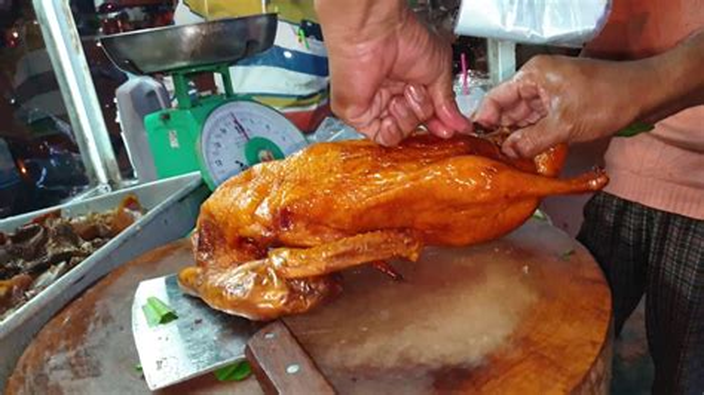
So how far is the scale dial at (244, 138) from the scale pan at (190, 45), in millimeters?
146
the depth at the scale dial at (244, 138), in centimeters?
108.7
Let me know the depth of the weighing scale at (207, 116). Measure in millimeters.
1072
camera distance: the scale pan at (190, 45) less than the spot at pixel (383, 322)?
no
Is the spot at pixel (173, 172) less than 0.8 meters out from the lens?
no
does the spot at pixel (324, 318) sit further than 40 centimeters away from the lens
yes
